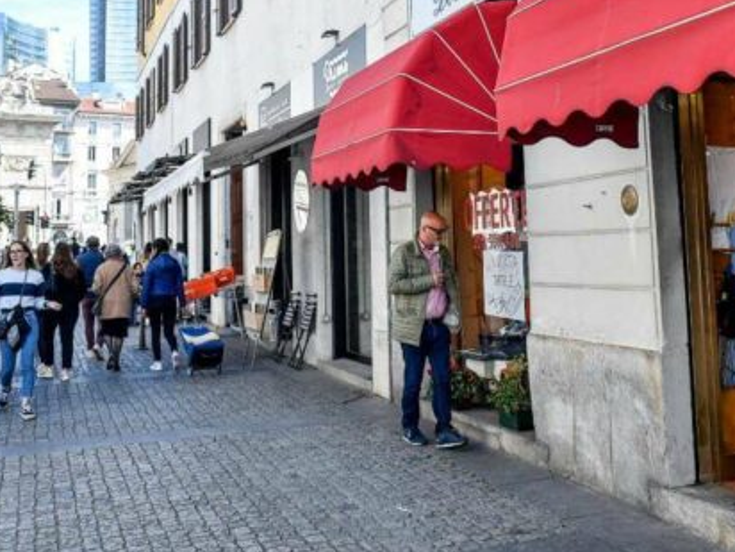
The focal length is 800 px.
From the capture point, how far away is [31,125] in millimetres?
79443

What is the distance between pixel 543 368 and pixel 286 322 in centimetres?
674

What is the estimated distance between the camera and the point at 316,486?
5.59 metres

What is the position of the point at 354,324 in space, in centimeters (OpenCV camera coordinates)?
(-17, 65, 1086)

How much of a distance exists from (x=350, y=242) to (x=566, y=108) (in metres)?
6.93

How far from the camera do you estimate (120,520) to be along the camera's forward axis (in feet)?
16.5

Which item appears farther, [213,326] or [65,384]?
[213,326]

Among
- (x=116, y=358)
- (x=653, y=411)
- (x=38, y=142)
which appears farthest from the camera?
(x=38, y=142)

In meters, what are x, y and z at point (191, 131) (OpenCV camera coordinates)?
(-4.29, -3.55, 19.95)

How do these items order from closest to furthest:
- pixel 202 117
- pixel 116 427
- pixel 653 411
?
pixel 653 411 < pixel 116 427 < pixel 202 117

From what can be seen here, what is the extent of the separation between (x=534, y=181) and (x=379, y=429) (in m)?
2.73

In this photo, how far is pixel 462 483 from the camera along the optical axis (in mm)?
5570

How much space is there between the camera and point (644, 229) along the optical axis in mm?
4866

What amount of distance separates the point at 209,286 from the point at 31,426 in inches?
191

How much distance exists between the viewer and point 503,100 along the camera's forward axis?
4.60 metres

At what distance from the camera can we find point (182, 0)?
21503 mm

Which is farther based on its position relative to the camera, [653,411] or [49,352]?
[49,352]

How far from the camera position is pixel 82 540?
4.68m

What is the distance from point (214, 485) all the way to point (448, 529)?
6.16 ft

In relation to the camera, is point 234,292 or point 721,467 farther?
point 234,292

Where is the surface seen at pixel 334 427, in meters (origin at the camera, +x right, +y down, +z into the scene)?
(-0.30, 1.41, 7.53)

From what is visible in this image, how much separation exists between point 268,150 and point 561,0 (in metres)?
5.47

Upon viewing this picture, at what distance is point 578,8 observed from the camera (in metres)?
4.14
